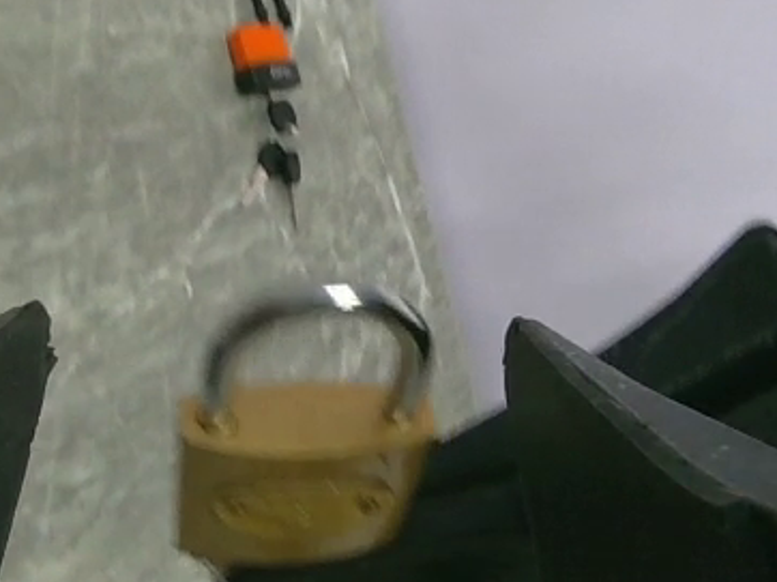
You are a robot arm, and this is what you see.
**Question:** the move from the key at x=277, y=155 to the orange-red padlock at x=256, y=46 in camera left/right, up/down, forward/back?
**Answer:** Left: 1.3 cm; up: 6.9 cm; back: 1.7 cm

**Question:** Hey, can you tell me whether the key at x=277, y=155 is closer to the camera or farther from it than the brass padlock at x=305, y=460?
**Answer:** Farther

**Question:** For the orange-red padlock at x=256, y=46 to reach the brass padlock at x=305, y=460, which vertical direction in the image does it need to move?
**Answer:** Down

